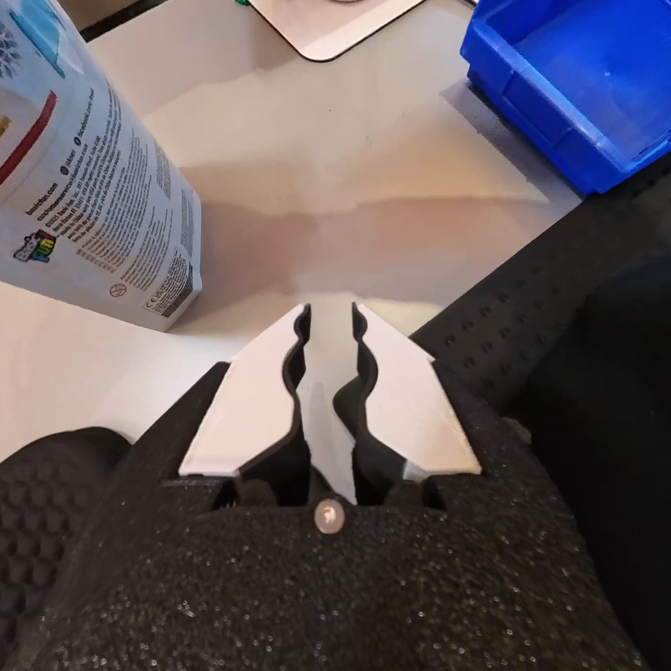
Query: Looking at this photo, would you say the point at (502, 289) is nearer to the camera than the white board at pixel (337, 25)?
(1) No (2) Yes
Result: (2)
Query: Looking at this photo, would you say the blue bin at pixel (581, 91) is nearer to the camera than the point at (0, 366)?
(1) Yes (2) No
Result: (2)
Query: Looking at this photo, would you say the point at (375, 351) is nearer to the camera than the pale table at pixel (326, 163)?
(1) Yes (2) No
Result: (1)
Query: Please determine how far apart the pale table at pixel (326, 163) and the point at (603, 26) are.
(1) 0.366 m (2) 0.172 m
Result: (1)
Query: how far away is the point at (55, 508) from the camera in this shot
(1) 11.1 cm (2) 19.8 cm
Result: (2)
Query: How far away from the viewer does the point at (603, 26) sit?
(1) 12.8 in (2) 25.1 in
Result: (1)
